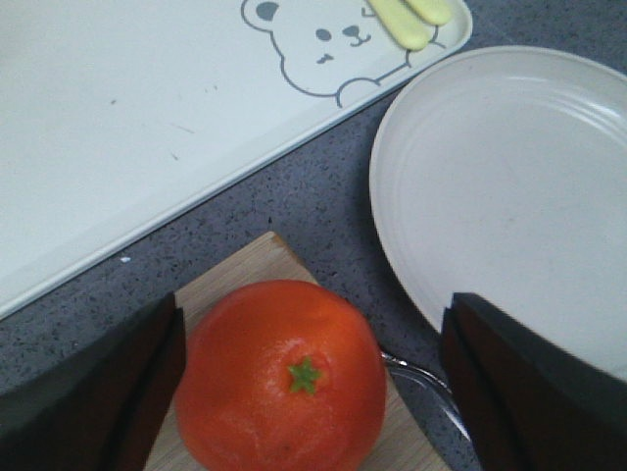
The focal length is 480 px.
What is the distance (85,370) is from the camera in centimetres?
7.7

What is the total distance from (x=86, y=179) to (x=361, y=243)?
0.459 feet

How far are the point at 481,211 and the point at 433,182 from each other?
0.029 metres

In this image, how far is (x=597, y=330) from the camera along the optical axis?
0.232 m

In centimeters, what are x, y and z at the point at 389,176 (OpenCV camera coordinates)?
(3.9, -1.9, 24.7)

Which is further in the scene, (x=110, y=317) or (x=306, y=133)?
(x=306, y=133)

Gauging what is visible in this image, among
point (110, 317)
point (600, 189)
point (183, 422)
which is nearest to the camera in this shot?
point (183, 422)

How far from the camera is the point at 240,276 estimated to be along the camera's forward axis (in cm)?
21.5

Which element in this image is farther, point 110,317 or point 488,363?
point 110,317

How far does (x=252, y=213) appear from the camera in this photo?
0.243 metres

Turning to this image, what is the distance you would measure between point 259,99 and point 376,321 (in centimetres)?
13.8

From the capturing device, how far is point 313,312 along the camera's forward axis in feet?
0.523

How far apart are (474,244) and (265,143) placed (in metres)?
0.121

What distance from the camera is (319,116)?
271 mm

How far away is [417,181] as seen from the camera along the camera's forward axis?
257mm

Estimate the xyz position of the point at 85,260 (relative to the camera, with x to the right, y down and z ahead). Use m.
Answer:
(-0.101, 0.021, 0.213)

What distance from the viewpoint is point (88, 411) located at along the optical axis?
0.242 ft

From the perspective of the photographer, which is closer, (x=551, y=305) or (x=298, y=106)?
(x=551, y=305)

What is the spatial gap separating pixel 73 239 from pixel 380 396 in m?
0.155

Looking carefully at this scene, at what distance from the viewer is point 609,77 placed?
277 mm

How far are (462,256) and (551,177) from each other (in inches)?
2.99

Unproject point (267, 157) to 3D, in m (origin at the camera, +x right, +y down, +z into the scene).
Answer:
(-0.024, -0.029, 0.244)

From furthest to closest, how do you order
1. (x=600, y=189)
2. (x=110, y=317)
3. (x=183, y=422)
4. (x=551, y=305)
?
(x=600, y=189), (x=551, y=305), (x=110, y=317), (x=183, y=422)
